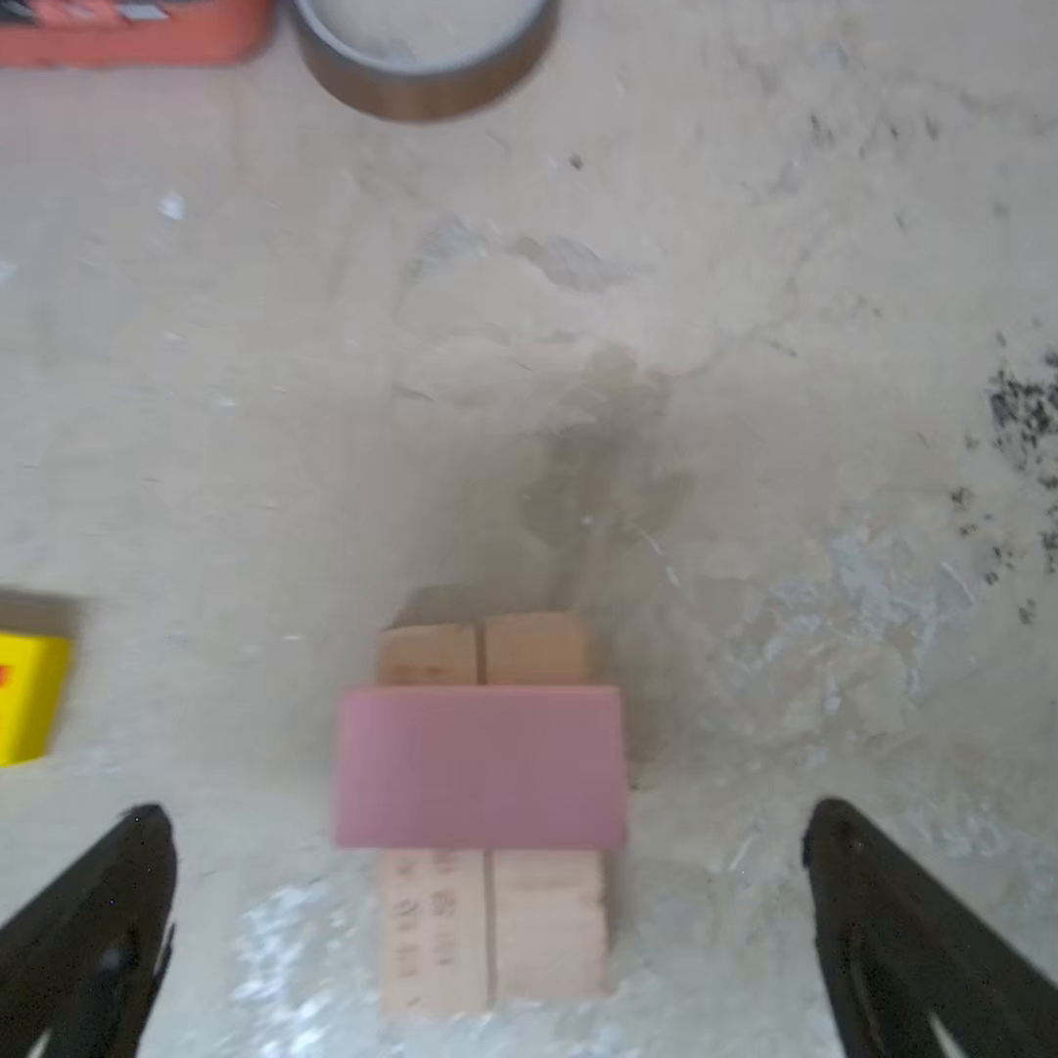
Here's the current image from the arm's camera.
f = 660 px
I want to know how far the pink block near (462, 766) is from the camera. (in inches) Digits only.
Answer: 5.3
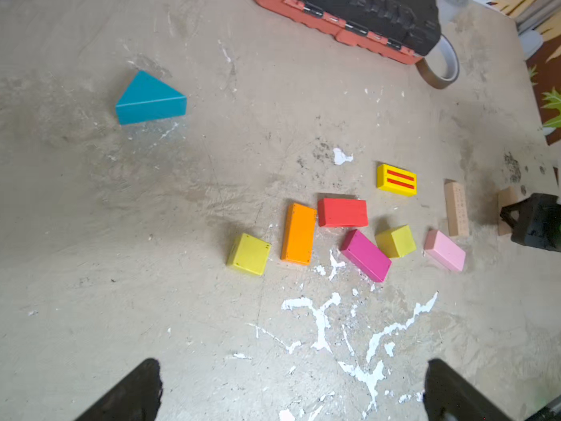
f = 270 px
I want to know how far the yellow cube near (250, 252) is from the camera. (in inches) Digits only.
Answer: 9.6
